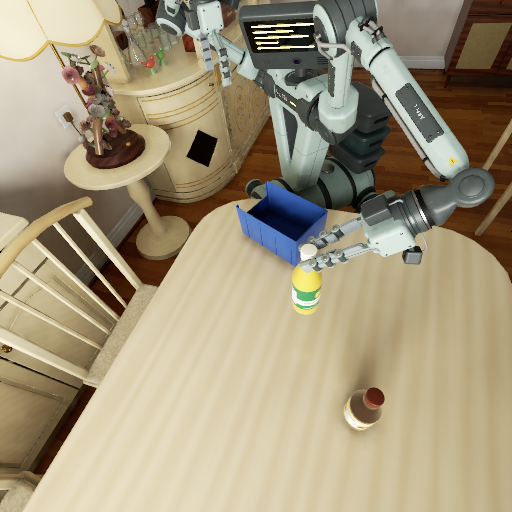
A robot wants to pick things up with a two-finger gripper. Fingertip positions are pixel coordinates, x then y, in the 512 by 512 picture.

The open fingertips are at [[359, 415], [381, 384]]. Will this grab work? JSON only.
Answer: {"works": true}

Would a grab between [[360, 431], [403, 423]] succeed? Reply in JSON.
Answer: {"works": false, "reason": "misses"}

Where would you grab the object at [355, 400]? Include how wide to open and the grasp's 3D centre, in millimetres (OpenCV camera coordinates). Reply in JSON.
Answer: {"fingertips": [[352, 384], [387, 422]], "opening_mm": 75, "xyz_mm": [196, 252, 500]}

